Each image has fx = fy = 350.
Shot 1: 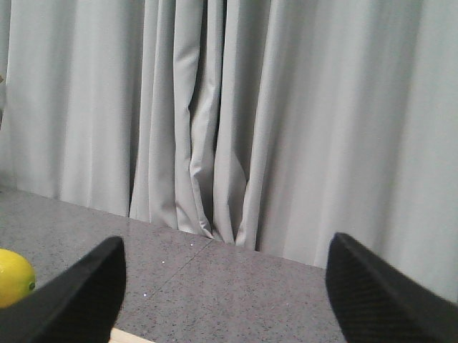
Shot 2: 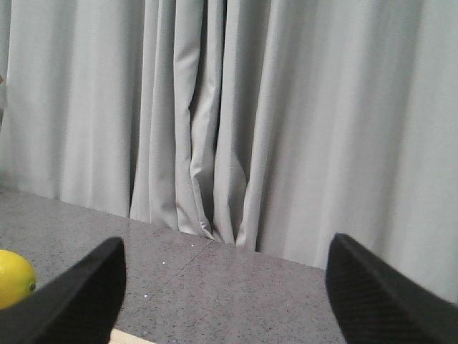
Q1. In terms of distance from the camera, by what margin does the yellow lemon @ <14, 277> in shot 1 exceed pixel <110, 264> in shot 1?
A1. 27.7 centimeters behind.

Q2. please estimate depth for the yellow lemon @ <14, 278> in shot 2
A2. It's roughly 37.8 centimeters from the lens.

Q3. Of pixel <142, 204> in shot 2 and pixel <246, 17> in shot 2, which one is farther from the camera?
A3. Pixel <142, 204> in shot 2 is more distant.

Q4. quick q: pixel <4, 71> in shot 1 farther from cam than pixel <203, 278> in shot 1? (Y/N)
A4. Y.

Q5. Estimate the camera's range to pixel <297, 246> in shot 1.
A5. About 66.2 centimeters from the camera.

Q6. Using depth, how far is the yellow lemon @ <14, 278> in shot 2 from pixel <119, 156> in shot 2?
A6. Somewhere around 39.7 centimeters.

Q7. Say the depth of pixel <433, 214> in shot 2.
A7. It's roughly 57.2 centimeters from the lens.

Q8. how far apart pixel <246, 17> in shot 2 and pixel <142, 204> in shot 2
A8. It's about 42.3 centimeters.

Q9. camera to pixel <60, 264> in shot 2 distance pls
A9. Close to 54.4 centimeters.

